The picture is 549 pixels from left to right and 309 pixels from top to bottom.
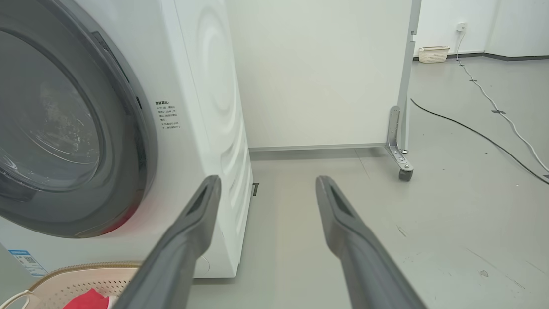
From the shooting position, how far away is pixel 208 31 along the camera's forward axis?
47.6cm

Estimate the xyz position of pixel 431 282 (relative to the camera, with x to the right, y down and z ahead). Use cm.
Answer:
(35.0, 28.6, 55.0)

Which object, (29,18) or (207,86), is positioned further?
(207,86)

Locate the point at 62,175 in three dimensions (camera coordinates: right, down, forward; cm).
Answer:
(-42.3, 4.1, 45.2)

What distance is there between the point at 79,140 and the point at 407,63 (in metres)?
0.968

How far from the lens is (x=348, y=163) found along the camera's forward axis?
40.62 inches

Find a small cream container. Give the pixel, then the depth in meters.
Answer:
[432, 54], 2.610 meters

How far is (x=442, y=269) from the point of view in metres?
0.579

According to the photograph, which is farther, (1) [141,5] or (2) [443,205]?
(2) [443,205]

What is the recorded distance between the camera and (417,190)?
2.781 feet

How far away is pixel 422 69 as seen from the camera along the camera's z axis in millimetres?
2304

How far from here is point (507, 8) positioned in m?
2.373

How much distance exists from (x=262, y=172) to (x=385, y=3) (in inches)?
27.93

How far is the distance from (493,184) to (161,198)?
3.351 ft

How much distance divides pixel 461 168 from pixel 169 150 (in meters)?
1.026

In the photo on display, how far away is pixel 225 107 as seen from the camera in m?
0.568

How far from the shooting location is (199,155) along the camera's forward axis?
1.305 ft

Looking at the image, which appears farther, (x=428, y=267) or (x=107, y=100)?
(x=428, y=267)

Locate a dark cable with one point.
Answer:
(484, 136)
